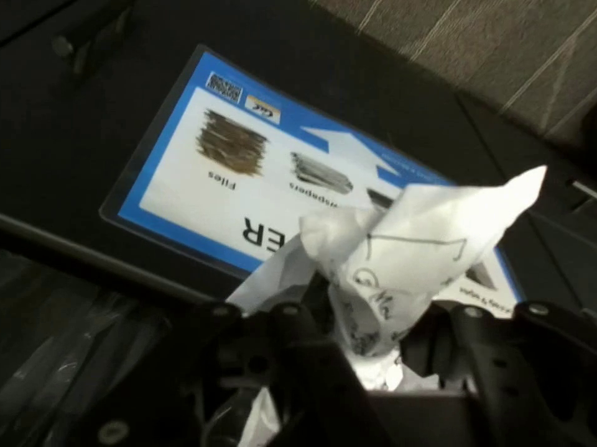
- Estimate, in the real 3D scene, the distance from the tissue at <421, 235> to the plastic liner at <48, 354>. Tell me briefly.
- Roughly 408 millimeters in a straight line.
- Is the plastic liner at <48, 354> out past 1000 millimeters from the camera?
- no
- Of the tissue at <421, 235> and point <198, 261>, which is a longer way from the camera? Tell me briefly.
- I think point <198, 261>.
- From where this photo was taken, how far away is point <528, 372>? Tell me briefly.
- It's roughly 97 millimeters from the lens.
